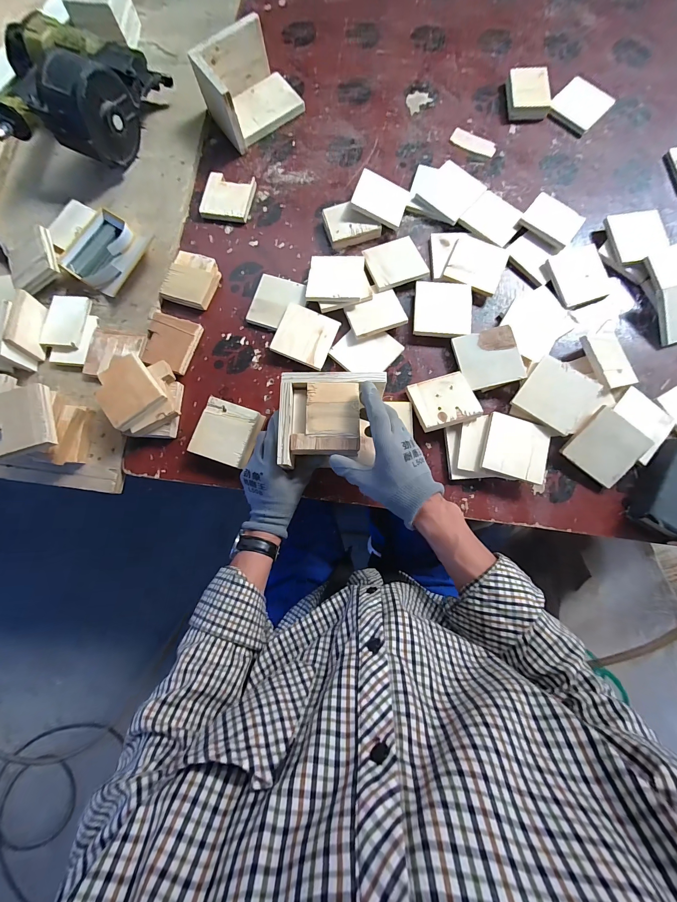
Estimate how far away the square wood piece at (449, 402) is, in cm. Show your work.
Endpoints: (414, 411), (474, 394)
Physical size ≈ 9.7 cm
Size in the image = √((474 − 414)² + (411 − 394)²) = 62 px
Focal length ≈ 320 px
Depth = focal length × physical size / size in the image = 320 × 9.7 / 62 = 50.1 cm
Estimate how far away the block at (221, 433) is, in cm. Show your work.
Endpoints: (239, 405), (214, 461)
Physical size ≈ 9.6 cm
Size in the image = √((239 − 214)² + (461 − 405)²) = 61 px
Depth = focal length × physical size / size in the image = 320 × 9.6 / 61 = 50.4 cm
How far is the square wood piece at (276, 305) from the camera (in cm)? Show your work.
Endpoints: (287, 279), (267, 330)
Physical size ≈ 9.2 cm
Size in the image = √((287 − 267)² + (330 − 279)²) = 55 px
Depth = focal length × physical size / size in the image = 320 × 9.2 / 55 = 53.5 cm
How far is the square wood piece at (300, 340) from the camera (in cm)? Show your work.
Endpoints: (278, 325), (330, 348)
Physical size ≈ 9.4 cm
Size in the image = √((330 − 278)² + (348 − 325)²) = 57 px
Depth = focal length × physical size / size in the image = 320 × 9.4 / 57 = 52.8 cm
